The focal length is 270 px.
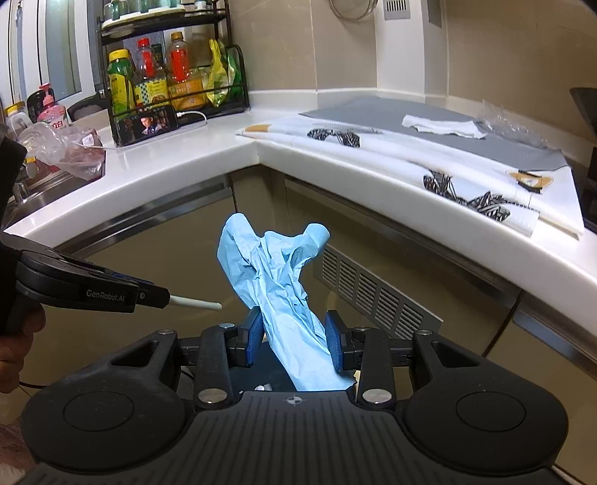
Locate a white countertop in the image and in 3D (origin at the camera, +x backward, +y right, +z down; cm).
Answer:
[179,160], at (-36.8, -16.9, -13.1)

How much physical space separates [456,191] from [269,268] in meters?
0.164

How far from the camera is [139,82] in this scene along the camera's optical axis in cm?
57.1

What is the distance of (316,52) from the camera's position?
1.690 feet

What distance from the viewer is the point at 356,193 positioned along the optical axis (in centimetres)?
28.4

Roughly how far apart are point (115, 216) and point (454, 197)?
1.332 feet

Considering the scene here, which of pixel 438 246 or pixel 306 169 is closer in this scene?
pixel 438 246

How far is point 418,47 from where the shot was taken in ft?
1.663

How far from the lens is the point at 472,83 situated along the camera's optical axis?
54.6cm

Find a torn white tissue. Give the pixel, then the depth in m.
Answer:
(444, 124), 0.430 m

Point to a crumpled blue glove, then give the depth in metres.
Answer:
(274,272), 0.153 metres

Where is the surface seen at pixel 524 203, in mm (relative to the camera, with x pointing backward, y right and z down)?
(-170, 188, -39)

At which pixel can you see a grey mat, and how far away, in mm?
[373,111], 524 mm

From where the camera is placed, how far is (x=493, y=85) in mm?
499

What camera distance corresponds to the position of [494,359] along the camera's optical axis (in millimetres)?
216

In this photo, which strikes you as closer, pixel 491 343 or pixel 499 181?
pixel 499 181

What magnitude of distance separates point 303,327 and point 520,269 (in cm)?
16.9

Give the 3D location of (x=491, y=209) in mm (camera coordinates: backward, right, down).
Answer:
(-175, 152, -32)

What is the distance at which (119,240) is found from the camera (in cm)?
35.3

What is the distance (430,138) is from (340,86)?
338mm

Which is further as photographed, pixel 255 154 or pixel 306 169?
pixel 255 154
